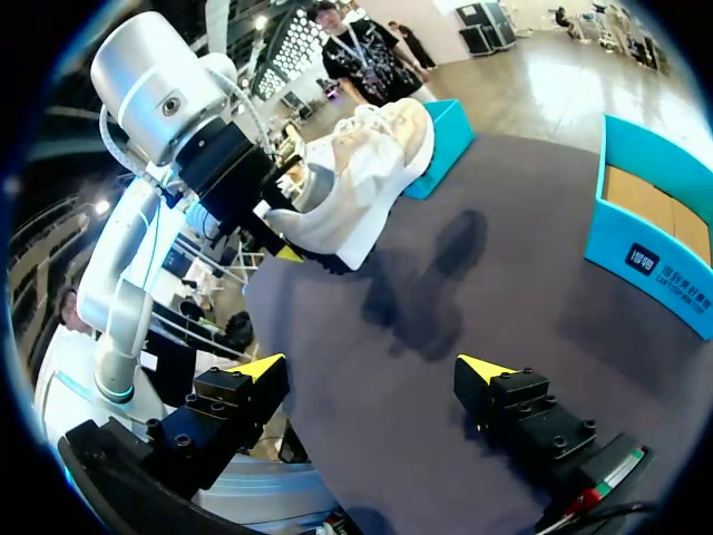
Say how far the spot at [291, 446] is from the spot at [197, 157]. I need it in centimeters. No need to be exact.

About 126 cm

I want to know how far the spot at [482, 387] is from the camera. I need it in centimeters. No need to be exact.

About 8 cm

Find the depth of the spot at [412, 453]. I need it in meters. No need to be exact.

About 0.30 m

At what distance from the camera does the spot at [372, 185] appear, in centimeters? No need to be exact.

About 25 cm

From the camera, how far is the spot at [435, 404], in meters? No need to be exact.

About 0.33 m

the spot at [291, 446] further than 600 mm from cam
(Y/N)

Y

